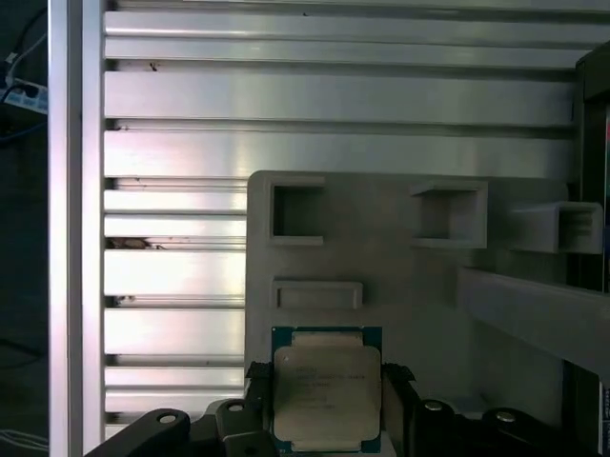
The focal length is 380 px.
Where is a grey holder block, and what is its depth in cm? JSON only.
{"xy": [452, 221], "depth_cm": 24.7}
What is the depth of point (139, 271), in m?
0.253
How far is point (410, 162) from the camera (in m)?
0.255
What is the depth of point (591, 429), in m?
0.247
